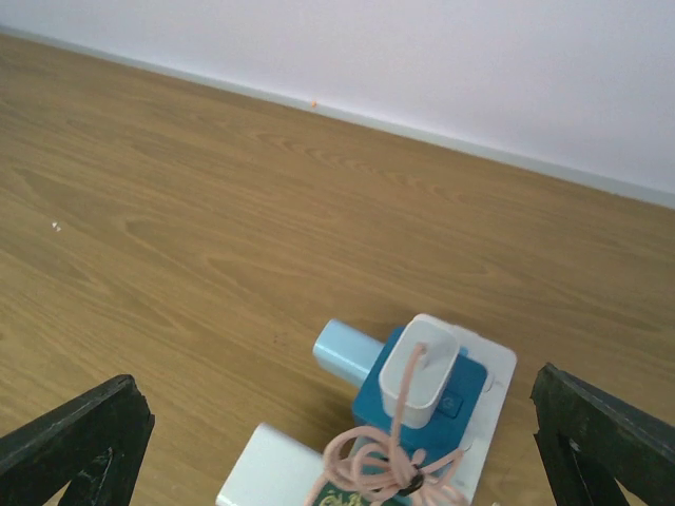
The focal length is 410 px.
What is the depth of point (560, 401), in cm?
8.4
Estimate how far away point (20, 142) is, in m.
0.52
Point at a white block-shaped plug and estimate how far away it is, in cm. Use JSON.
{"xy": [435, 366], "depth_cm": 19.4}
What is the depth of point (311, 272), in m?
0.38
